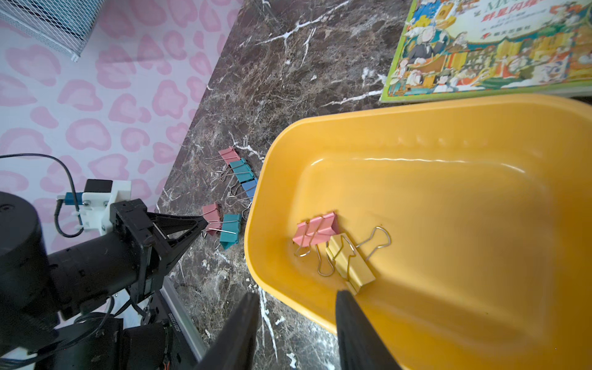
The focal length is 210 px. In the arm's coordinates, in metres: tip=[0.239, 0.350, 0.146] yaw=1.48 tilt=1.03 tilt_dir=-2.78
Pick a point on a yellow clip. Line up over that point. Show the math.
Yellow clip: at (350, 265)
Where the gripper would land: (376, 294)
Offset right in the image ≈ -0.015 m
Offset up in the image ≈ 0.023 m
Image right, in the arm's axes = (cos(yaw), sin(yaw)) = (cos(1.48), sin(1.48)) = (0.091, 0.996)
Image up, in the arm's axes = (-sin(yaw), cos(yaw)) = (-0.996, 0.091)
Move = offset right × image right + offset up × image up = -0.015 × (0.091, 0.996) + 0.023 × (-0.996, 0.091) = (-0.024, -0.013) m
Goal = tip + move = (0.239, 0.350) + (-0.024, -0.013) = (0.215, 0.337) m
Length of the move = √((-0.024)² + (-0.013)²) = 0.027 m
Lined up before moving (within 0.02 m)? 0.027 ≥ 0.02, so no
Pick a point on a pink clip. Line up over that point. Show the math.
Pink clip: at (210, 213)
Where the gripper would land: (376, 294)
Offset right in the image ≈ -0.268 m
Offset up in the image ≈ 0.113 m
Image right, in the arm's axes = (cos(yaw), sin(yaw)) = (cos(1.48), sin(1.48)) = (0.091, 0.996)
Image up, in the arm's axes = (-sin(yaw), cos(yaw)) = (-0.996, 0.091)
Move = offset right × image right + offset up × image up = -0.268 × (0.091, 0.996) + 0.113 × (-0.996, 0.091) = (-0.137, -0.257) m
Goal = tip + move = (0.239, 0.350) + (-0.137, -0.257) = (0.102, 0.093) m
Length of the move = √((-0.137)² + (-0.257)²) = 0.291 m
Lined up before moving (within 0.02 m)? 0.291 ≥ 0.02, so no
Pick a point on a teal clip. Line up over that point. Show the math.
Teal clip: at (231, 222)
Where the gripper would land: (376, 294)
Offset right in the image ≈ -0.210 m
Offset up in the image ≈ 0.090 m
Image right, in the arm's axes = (cos(yaw), sin(yaw)) = (cos(1.48), sin(1.48)) = (0.091, 0.996)
Image up, in the arm's axes = (-sin(yaw), cos(yaw)) = (-0.996, 0.091)
Move = offset right × image right + offset up × image up = -0.210 × (0.091, 0.996) + 0.090 × (-0.996, 0.091) = (-0.109, -0.201) m
Goal = tip + move = (0.239, 0.350) + (-0.109, -0.201) = (0.130, 0.149) m
Length of the move = √((-0.109)² + (-0.201)²) = 0.229 m
Lined up before moving (within 0.02 m)? 0.229 ≥ 0.02, so no
